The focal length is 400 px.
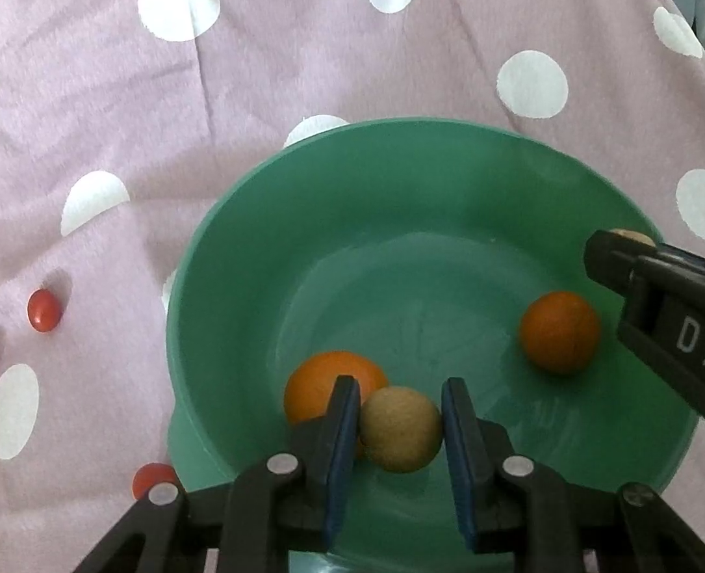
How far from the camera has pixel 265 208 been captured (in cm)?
18.0

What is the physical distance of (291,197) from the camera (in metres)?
0.190

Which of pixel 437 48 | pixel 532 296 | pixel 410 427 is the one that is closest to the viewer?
pixel 410 427

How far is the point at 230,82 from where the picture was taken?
29.1 cm

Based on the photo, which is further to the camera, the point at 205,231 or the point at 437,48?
the point at 437,48

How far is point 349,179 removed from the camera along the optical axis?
206 millimetres

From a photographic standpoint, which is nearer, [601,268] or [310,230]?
[601,268]

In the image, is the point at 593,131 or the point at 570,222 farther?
the point at 593,131

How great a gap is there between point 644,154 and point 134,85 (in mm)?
426

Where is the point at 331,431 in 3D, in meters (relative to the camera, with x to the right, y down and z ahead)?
(-0.006, 0.034, 0.090)

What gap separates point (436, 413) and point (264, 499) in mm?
60

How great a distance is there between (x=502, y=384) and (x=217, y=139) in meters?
0.286

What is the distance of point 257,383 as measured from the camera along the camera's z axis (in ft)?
0.544

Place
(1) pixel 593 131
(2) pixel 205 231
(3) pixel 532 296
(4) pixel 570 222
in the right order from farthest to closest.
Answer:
1. (1) pixel 593 131
2. (3) pixel 532 296
3. (4) pixel 570 222
4. (2) pixel 205 231

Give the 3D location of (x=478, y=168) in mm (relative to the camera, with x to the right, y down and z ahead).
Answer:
(69, -66, 207)

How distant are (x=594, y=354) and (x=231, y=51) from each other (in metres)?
0.334

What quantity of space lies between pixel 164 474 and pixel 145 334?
8.5cm

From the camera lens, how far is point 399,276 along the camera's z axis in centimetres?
22.5

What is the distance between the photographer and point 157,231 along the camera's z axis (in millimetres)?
225

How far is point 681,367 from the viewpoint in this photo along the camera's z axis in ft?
0.142

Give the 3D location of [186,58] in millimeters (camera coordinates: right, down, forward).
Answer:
(-138, -178, 260)

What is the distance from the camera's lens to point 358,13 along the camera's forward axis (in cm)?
30.6

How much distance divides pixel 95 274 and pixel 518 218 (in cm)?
27.8
